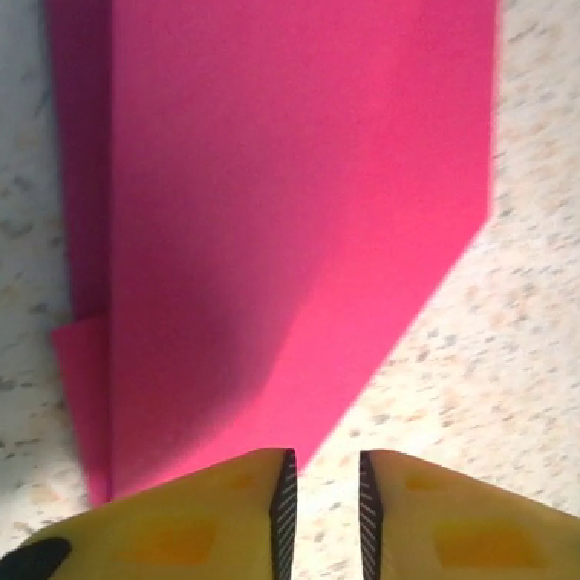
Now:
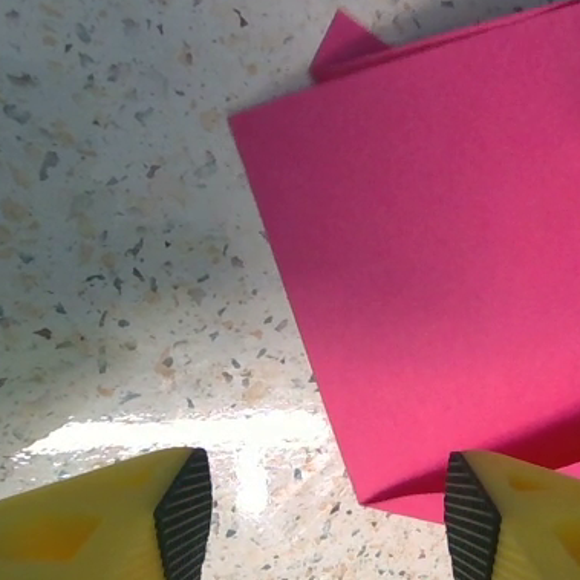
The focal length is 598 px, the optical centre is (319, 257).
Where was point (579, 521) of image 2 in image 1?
on the gripper
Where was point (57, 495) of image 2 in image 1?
on the gripper
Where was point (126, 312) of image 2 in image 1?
out of view
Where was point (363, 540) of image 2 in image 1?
out of view
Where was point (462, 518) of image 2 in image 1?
on the gripper
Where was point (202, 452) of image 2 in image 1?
on the gripper
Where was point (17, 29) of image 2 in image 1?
out of view
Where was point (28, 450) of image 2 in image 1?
out of view
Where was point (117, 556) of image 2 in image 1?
on the gripper
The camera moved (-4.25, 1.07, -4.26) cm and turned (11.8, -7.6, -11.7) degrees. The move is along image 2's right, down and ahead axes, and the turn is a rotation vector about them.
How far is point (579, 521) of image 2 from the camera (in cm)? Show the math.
Same point in image 1: it moves with the camera, so can't triangulate
Depth ~ 6.8 cm
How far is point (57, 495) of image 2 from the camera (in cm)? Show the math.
Same point in image 1: it moves with the camera, so can't triangulate
Depth ~ 7.3 cm
